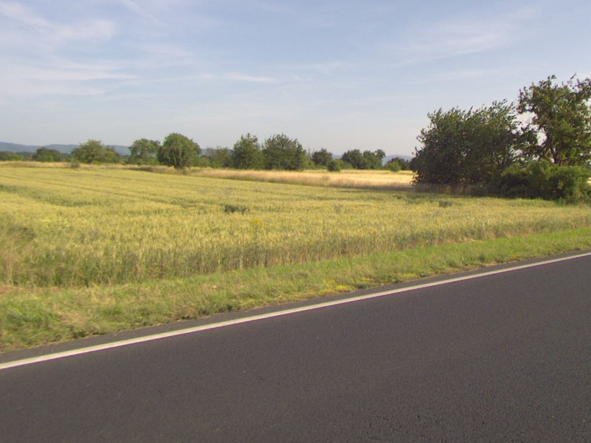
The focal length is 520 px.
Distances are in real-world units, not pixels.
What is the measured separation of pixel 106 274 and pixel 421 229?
8.38m

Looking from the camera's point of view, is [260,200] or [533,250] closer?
[533,250]

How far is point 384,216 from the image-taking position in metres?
17.6

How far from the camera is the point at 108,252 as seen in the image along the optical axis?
32.4 ft

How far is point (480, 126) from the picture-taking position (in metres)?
41.5

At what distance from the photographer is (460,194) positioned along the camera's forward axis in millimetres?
36394

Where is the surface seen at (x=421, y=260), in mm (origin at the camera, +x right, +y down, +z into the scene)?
(2199, 640, 9031)

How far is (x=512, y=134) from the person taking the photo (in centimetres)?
3892

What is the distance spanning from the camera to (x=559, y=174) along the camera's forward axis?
111ft

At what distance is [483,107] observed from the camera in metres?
46.2

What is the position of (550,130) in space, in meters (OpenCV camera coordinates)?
(19.08, -6.54, 37.71)

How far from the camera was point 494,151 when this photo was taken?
40.3 metres

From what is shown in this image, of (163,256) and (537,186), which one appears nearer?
(163,256)

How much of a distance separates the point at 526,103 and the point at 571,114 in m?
6.53

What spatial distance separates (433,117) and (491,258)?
37.8 metres

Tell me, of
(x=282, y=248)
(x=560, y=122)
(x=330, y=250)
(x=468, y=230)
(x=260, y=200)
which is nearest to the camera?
(x=282, y=248)

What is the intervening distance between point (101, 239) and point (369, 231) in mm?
6313

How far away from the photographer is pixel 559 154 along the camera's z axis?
117 feet

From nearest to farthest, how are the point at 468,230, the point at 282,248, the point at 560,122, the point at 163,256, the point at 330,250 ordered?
the point at 163,256 < the point at 282,248 < the point at 330,250 < the point at 468,230 < the point at 560,122

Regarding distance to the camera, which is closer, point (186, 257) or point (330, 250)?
point (186, 257)

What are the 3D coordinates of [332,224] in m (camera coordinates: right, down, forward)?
(1.06, 0.08, 14.83)

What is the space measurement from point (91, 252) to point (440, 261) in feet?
20.0

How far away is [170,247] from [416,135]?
128 ft
